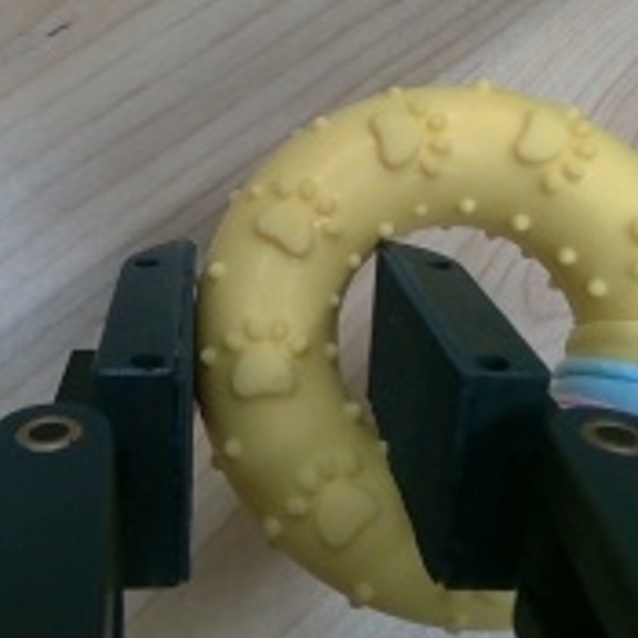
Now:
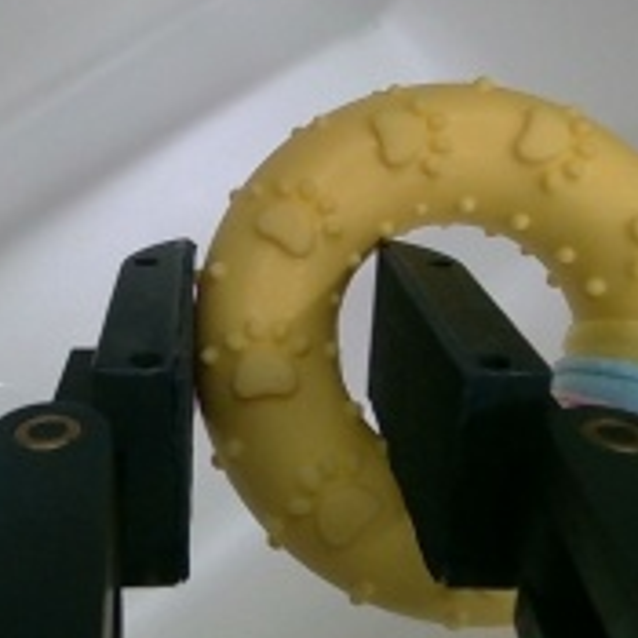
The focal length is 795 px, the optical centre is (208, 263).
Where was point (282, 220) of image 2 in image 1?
moved
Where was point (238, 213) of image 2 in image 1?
moved
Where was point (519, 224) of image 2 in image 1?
moved
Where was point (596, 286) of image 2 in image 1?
moved
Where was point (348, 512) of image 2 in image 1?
moved
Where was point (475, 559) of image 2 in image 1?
on the gripper
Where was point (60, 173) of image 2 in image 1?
out of view
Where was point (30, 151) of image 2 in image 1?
out of view
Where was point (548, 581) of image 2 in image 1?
on the gripper
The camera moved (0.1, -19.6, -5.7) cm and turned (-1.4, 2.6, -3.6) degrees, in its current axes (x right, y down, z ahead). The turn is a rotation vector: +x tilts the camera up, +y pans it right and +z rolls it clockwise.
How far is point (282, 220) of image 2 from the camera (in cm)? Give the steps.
Same point in image 1: it moved, so can't triangulate
Depth by eye ≈ 8.3 cm
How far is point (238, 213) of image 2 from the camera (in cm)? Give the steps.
Same point in image 1: it moved, so can't triangulate
Depth by eye ≈ 8.6 cm
